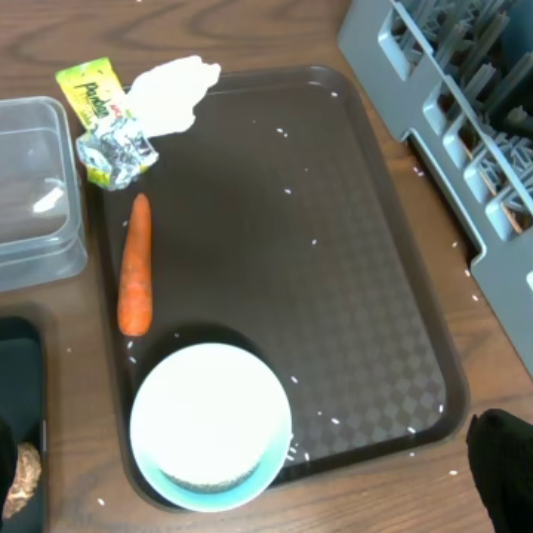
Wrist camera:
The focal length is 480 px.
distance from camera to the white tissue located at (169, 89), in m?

0.491

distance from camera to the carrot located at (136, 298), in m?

0.406

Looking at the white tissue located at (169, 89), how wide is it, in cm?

6.7

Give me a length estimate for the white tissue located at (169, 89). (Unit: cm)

10.0

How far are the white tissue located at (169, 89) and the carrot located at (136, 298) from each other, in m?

0.225

